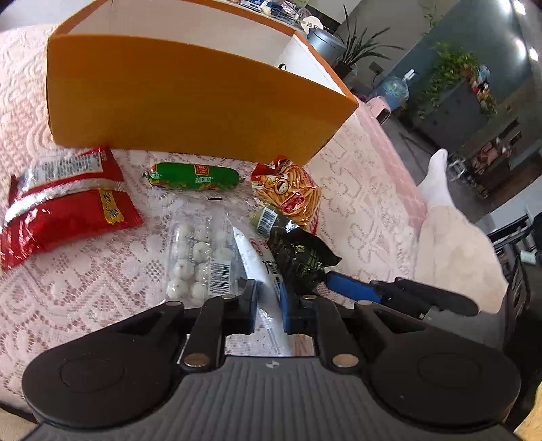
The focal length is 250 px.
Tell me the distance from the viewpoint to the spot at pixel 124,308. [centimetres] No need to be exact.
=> The depth is 15 cm.
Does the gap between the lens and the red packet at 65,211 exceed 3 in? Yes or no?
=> Yes
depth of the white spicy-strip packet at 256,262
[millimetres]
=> Roughly 147 mm.
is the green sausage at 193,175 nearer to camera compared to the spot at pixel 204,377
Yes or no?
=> No
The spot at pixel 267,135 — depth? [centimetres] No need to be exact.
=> Close to 24 cm.
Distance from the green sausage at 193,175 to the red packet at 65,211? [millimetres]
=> Approximately 112 mm.
